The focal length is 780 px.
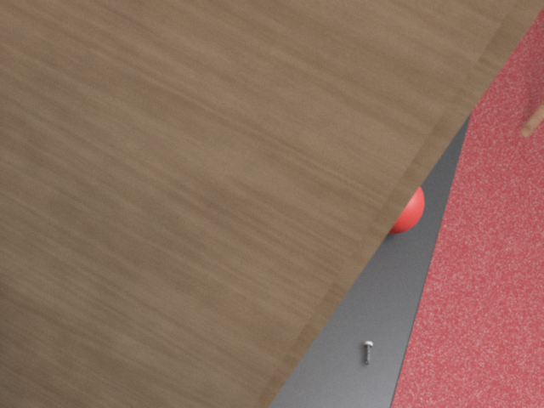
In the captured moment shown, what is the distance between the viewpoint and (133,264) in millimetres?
333

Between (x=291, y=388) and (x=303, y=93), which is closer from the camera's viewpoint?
(x=303, y=93)

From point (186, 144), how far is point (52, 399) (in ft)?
0.829

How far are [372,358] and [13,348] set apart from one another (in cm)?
34.1

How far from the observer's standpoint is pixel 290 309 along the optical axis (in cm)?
31.0

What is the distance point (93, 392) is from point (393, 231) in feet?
1.283

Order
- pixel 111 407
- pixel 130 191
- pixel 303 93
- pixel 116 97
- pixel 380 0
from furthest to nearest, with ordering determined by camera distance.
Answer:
pixel 111 407
pixel 130 191
pixel 116 97
pixel 303 93
pixel 380 0

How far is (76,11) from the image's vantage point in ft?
0.823

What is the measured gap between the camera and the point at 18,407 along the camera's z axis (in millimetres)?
488

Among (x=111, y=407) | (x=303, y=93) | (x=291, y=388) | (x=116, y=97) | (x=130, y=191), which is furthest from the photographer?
(x=291, y=388)

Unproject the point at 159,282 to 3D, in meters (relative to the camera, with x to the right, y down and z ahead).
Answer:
(-0.048, 0.034, 0.334)

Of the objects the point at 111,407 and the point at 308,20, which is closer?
the point at 308,20

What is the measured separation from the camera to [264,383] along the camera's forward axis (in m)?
0.354

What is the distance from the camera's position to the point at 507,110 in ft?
6.824

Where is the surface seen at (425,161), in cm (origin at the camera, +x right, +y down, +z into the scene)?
(4.7, -1.3, 23.9)

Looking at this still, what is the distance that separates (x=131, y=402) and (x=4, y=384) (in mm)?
101

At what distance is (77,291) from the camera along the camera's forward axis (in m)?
0.366

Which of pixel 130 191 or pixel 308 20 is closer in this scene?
pixel 308 20

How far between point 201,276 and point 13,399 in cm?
22.8

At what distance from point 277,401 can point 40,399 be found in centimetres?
22.0

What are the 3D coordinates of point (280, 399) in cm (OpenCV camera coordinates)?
(0.7, 15.7, 62.9)

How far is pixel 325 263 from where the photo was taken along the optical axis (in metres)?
0.283

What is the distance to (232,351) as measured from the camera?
0.347 metres
